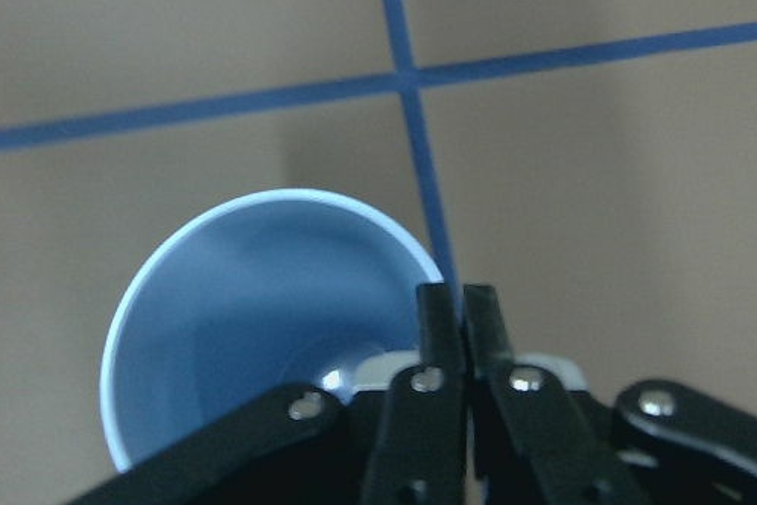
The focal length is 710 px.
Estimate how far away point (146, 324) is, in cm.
18.0
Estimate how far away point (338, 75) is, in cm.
32.6
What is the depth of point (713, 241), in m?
0.369
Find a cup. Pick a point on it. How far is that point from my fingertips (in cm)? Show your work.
Where the fingertips would meet: at (458, 325), depth ≈ 15.9 cm
Cup: at (285, 285), depth ≈ 22.5 cm
Ahead = object depth - fingertip depth = 22.5 - 15.9 = 6.6 cm
Right of the fingertips ≈ -5.0 cm
Down from the fingertips ≈ 0.3 cm
Straight-line distance = √(ahead² + right² + down²) = √(6.6² + (-5.0)² + 0.3²) = 8.3 cm
